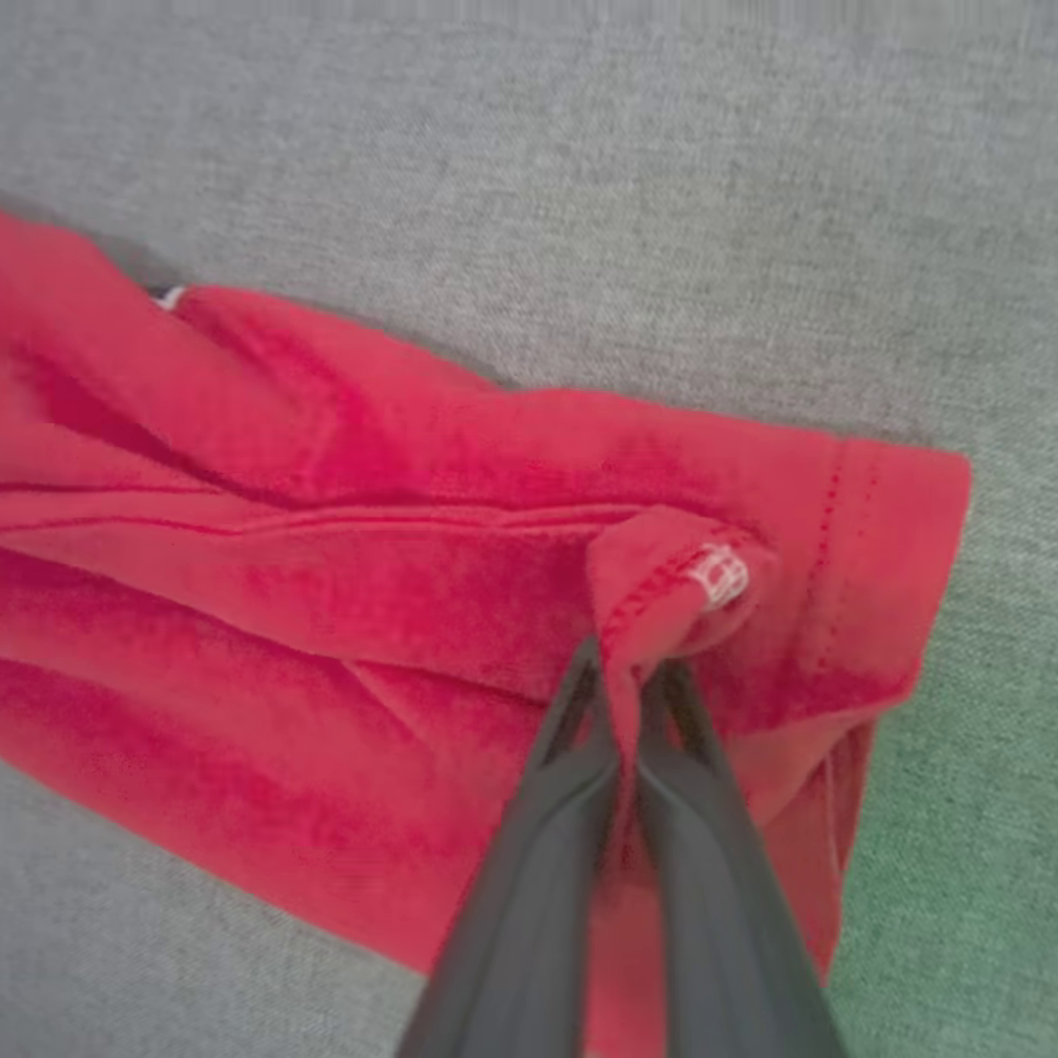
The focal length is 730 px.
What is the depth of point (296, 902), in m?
0.129
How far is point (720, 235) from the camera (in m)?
0.130
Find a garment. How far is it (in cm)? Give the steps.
Position in the image: (171, 531)
Endpoints: (180, 854), (324, 313)
Size in the image = √((324 − 180)² + (854 − 313)²) = 560 px
Actual size ≈ 10.2 cm
Depth = focal length × actual size / size in the image = 730 × 10.2 / 560 = 13.3 cm
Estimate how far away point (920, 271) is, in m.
0.123
